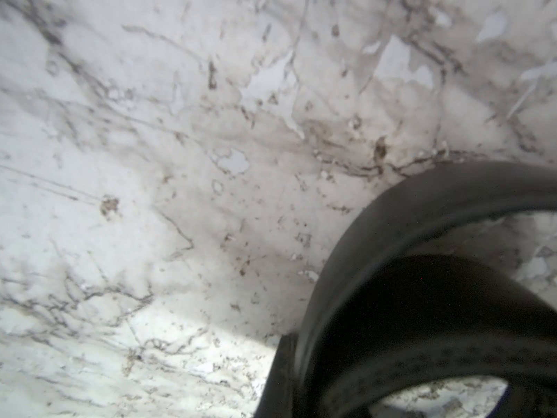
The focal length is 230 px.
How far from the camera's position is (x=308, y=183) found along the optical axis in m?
0.073

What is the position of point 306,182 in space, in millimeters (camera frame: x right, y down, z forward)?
(9, -8, 73)

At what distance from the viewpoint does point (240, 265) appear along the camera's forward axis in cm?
8.5

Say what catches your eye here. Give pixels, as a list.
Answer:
- coil (436, 289)

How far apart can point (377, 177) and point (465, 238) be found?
0.125 feet

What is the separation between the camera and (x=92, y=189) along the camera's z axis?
0.262ft

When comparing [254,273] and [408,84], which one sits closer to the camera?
[408,84]

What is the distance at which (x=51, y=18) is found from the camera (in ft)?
0.215

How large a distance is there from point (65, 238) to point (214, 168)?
0.188ft

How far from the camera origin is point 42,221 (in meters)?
0.085

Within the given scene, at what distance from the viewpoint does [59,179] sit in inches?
3.14

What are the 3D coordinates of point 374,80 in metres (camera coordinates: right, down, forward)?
(0.026, -0.033, 0.062)

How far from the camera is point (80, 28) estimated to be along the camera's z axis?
0.066 meters

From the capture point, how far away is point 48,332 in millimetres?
102

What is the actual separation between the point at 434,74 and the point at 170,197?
0.277 ft

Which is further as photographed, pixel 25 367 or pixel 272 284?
pixel 25 367

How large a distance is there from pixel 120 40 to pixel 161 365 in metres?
0.110

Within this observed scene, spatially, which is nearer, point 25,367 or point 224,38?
point 224,38
